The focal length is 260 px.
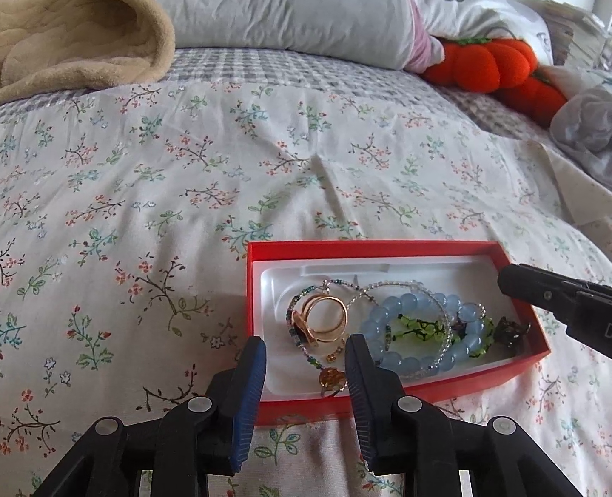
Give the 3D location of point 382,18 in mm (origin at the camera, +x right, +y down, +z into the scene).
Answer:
(157, -481, 509)

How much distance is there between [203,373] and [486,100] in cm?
82.0

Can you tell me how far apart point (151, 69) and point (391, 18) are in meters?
0.485

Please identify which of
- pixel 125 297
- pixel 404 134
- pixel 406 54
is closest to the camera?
pixel 125 297

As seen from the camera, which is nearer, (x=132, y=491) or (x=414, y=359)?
(x=132, y=491)

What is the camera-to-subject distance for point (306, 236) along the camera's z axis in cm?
25.4

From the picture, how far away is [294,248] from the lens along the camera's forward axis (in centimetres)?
18.2

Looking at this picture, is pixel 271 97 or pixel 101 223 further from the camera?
pixel 271 97

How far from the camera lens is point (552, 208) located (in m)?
0.404

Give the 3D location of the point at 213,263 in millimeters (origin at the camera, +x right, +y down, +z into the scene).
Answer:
(-68, 11, 224)

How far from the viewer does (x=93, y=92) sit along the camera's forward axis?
1.048ft

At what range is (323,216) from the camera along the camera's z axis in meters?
0.276

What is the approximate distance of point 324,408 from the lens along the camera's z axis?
130 mm

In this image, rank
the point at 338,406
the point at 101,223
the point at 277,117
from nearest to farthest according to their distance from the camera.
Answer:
the point at 338,406 → the point at 101,223 → the point at 277,117

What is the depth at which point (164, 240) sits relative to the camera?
9.14 inches

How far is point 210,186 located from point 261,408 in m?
0.237

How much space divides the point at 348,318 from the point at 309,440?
77 mm

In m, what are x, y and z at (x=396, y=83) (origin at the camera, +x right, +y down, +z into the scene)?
(0.176, -0.325, 0.537)

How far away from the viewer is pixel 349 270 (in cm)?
19.2

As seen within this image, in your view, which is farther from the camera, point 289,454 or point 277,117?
point 277,117

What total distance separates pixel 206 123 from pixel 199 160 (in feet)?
0.175

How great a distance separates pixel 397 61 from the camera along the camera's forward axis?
1.938 ft
